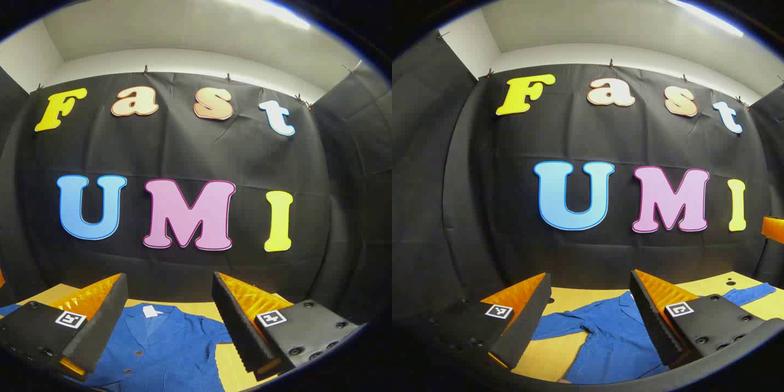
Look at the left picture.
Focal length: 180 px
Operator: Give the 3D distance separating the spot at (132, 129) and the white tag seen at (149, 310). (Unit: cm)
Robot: 88.7 cm
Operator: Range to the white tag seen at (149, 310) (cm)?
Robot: 53.5 cm
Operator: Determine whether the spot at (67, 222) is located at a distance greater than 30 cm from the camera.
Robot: Yes
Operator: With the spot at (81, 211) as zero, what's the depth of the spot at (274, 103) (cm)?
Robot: 25.7 cm
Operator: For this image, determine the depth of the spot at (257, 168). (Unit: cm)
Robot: 75.5 cm
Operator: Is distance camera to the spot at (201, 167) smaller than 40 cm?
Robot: No
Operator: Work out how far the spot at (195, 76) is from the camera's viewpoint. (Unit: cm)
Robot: 81.7 cm
